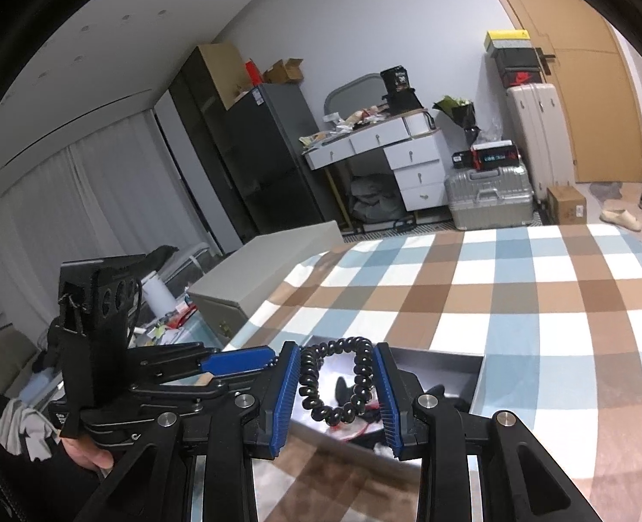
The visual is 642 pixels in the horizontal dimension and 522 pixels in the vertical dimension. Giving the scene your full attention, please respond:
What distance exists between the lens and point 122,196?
260.1 centimetres

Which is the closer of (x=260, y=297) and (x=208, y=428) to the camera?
(x=208, y=428)

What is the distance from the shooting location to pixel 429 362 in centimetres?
19.9

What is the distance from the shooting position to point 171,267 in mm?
1734

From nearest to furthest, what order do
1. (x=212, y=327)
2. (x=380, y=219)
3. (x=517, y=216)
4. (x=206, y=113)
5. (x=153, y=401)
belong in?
(x=153, y=401) < (x=212, y=327) < (x=517, y=216) < (x=380, y=219) < (x=206, y=113)

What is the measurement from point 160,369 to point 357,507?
0.191m

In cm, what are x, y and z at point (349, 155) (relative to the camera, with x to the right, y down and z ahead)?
(18.3, -72.1, 170.5)

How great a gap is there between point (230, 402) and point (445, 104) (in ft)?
6.053

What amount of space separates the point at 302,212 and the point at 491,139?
1.547 metres

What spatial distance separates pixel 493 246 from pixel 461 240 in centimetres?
6.9

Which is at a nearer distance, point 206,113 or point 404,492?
point 404,492

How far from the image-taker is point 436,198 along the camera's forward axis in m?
1.559

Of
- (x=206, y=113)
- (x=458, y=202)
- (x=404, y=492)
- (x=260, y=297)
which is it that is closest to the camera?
(x=404, y=492)

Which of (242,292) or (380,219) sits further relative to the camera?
(380,219)

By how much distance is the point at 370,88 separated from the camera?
1694mm

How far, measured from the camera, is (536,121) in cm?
89.6

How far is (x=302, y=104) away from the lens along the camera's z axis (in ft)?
6.693

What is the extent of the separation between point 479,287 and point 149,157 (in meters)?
3.769

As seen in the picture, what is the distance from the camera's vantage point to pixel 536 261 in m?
0.295

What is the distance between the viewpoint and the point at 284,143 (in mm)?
1893

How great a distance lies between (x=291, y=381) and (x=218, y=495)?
0.056m

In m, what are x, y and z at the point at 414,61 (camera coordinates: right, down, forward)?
(0.643, -1.475, 1.445)

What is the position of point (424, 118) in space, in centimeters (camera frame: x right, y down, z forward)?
(62.0, -89.4, 138.8)
